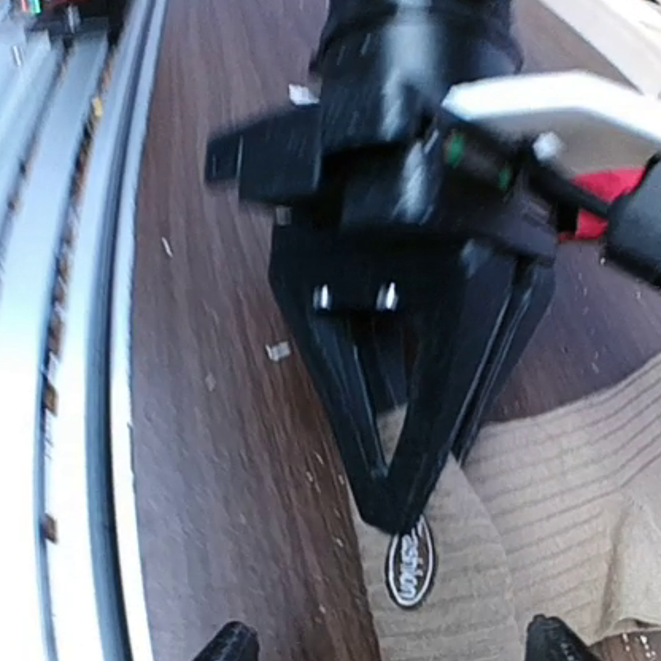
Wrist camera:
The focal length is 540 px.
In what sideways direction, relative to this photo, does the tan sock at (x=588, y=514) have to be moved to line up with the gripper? Left.
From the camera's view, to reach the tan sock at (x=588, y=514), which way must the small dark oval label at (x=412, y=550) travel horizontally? Right.
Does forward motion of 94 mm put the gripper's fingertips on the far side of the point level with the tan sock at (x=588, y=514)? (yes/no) Yes.
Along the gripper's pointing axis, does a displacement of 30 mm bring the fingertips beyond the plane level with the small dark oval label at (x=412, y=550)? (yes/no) No.
